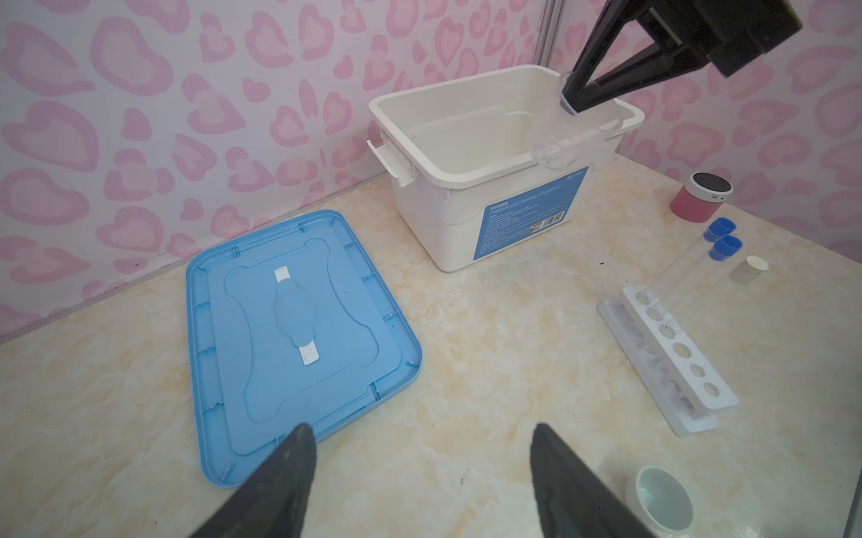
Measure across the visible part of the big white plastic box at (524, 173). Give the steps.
True size ≈ 26.6 cm
Opposite edges: (481, 74), (549, 228)
Size in pixels = √((549 - 481)² + (228 - 74)²) = 168 px
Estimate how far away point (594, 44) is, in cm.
18.9
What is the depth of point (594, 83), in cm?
21.4
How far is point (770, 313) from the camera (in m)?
0.411
